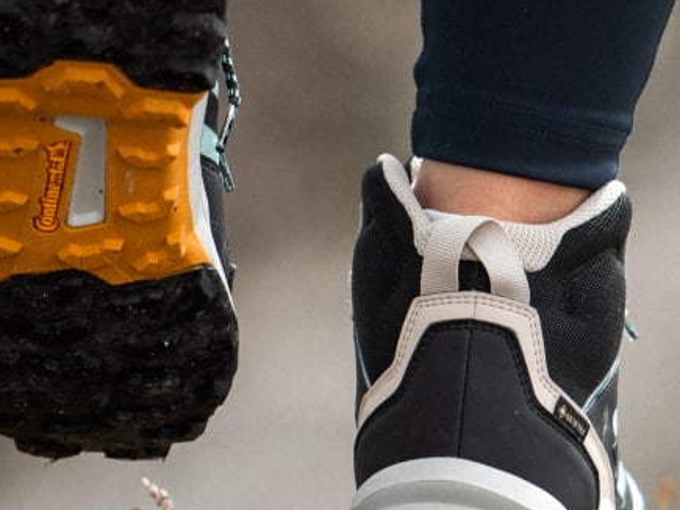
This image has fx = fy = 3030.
Input: what depth is the hiking shoe at <85, 80> at
A) 95.6 cm B) 196.2 cm C) 22.7 cm D) 46.5 cm
Output: A)
Input: Taking 40 cm as the threshold, is the orange rubber outsole insert beyond it from the camera?
A) Yes B) No
Output: A)
Input: Distance from camera to the shoe heel counter at <477, 405>: does it exceed 80 cm?
A) Yes B) No
Output: A)
